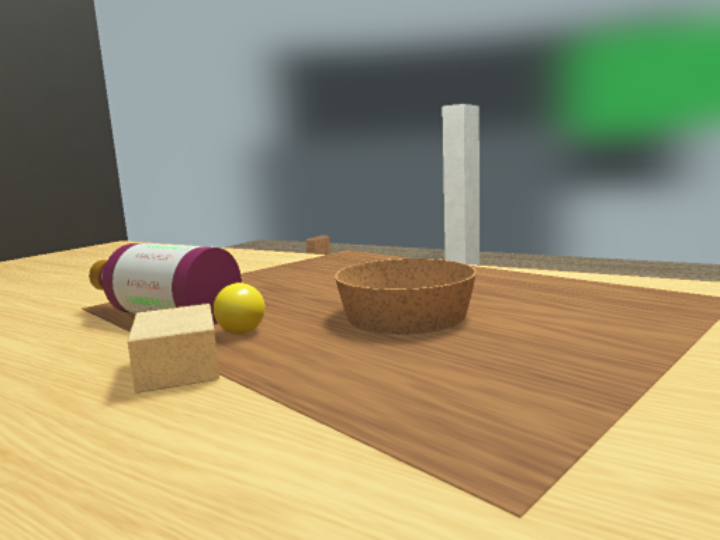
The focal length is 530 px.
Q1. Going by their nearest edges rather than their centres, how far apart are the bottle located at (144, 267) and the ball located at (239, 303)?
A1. 16 millimetres

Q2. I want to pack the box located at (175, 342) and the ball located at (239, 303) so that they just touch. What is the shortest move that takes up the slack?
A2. 15 millimetres

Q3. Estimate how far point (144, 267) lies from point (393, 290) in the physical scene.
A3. 213 millimetres

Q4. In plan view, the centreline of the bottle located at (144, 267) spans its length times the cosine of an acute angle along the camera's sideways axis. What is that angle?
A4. 29 deg

